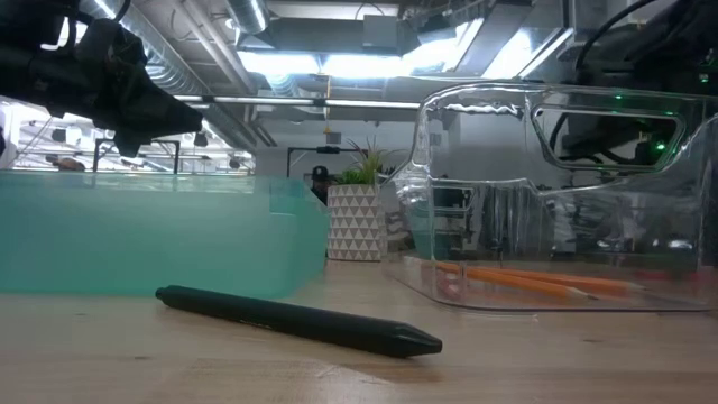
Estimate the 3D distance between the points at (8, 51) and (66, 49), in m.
0.045
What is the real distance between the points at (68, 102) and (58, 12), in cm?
9.6
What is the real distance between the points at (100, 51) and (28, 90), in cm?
11.2
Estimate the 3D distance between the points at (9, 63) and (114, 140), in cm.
11.4
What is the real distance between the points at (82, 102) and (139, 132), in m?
0.057
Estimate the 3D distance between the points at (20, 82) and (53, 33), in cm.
6.5
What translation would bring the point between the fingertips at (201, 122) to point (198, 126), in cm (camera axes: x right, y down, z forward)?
-0.6, 0.3, 0.4
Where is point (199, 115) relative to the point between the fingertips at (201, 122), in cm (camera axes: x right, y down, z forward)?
0.2, -0.7, -1.0
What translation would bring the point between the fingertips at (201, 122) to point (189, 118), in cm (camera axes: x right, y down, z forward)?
-0.6, -0.1, -1.9
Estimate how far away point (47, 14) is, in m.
0.367
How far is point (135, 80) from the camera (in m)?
0.371
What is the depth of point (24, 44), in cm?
36.3
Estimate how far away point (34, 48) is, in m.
0.363
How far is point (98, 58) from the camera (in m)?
0.314
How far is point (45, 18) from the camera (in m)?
0.367
